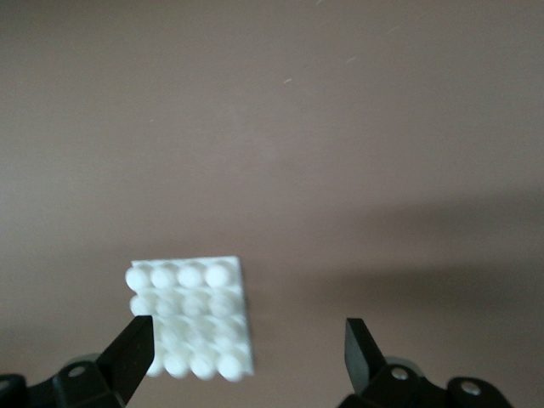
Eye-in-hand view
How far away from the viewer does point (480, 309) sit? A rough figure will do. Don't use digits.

Twenty-eight centimetres.

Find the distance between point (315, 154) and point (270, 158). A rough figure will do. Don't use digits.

Four centimetres.

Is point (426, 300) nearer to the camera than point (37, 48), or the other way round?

Point (426, 300).

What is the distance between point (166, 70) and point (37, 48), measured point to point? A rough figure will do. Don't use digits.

Seventeen centimetres.

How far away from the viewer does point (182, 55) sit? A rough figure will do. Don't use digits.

Thirty-three centimetres.

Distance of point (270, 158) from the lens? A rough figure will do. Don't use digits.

Thirty-two centimetres.

